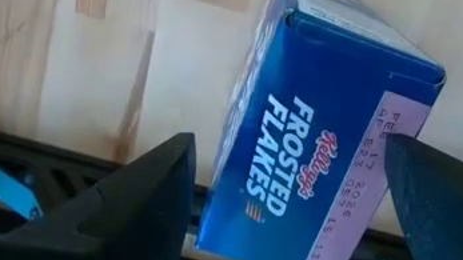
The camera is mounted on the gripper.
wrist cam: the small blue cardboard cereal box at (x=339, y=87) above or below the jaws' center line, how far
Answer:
up 2.0 cm
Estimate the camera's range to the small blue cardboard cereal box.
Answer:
9.9 cm
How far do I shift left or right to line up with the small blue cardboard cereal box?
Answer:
right 0.8 cm
